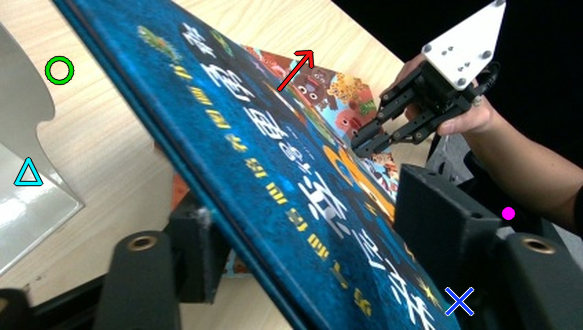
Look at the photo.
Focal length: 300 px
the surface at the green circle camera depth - 11.0 inches
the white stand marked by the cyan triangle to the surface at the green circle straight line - 4.2 inches
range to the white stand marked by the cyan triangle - 9.0 inches
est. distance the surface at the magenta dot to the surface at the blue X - 21.6 inches
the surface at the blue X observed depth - 3.0 inches
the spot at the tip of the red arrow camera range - 18.3 inches
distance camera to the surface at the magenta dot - 20.1 inches
